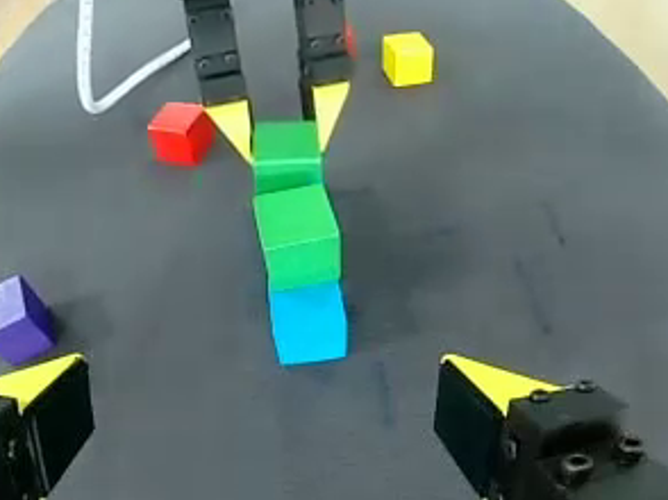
the yellow cube located at (405, 51) is the destination; in depth from the camera, the purple cube located at (17, 323) goes farther
The red cube located at (182, 130) is the target; the vertical direction the green cube located at (298, 228) needs to travel in the image is up.
The side of the image the yellow cube located at (405, 51) must move toward to reach the green cube located at (298, 228) is the left.
Compared with the green cube located at (298, 228), the red cube located at (182, 130) sits to the left in the photo.
Horizontal move in the image needed to bring the red cube located at (182, 130) to the purple cube located at (17, 323): left.
the depth move for the green cube located at (298, 228) to reach the red cube located at (182, 130), relative to the camera, is farther
Looking at the image, the yellow cube located at (405, 51) is positioned relative to the red cube located at (182, 130) in this vertical direction: up.
